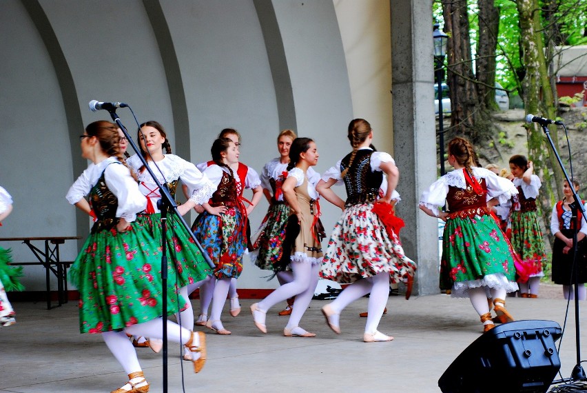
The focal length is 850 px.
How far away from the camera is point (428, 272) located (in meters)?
9.54

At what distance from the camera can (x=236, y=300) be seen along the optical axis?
768cm

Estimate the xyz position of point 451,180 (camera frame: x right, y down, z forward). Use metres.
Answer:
(1.22, -0.13, 6.54)

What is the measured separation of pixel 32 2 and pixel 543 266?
21.1 ft

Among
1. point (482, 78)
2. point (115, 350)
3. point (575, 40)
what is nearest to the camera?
point (115, 350)

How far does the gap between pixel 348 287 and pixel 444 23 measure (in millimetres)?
14004

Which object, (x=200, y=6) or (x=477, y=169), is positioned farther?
(x=200, y=6)

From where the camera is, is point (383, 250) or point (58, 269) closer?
point (383, 250)

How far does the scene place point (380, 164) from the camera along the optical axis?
20.1ft

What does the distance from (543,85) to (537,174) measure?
4.72 ft

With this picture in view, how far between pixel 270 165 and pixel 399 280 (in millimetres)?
2262

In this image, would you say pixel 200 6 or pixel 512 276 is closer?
pixel 512 276

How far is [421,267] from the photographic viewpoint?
949 centimetres

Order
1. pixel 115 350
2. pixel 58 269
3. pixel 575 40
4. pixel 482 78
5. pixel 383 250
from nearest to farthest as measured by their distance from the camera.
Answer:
1. pixel 115 350
2. pixel 383 250
3. pixel 58 269
4. pixel 482 78
5. pixel 575 40

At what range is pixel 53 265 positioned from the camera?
1023 cm

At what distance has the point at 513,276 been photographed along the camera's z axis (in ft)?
21.5

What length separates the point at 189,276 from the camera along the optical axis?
530 cm

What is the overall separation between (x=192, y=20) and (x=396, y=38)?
2.33m

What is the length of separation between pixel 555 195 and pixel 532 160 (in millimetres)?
6620

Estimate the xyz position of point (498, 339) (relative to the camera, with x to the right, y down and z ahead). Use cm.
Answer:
(81, 56, 333)

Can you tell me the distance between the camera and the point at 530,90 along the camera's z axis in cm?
1366

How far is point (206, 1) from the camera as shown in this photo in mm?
9328

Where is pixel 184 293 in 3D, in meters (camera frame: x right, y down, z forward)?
(-0.78, 0.70, 6.09)
